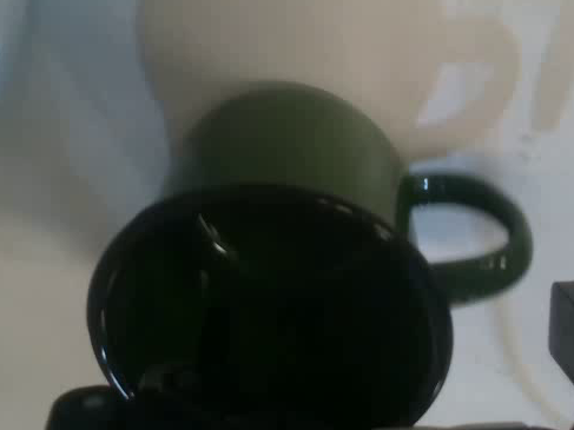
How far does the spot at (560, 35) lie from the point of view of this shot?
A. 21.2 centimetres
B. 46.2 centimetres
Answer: A
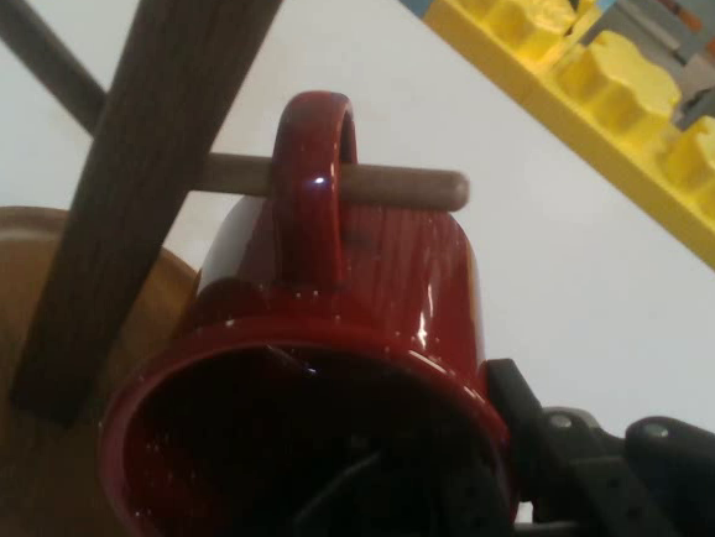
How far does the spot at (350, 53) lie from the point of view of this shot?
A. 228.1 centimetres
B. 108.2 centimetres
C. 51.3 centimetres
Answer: C
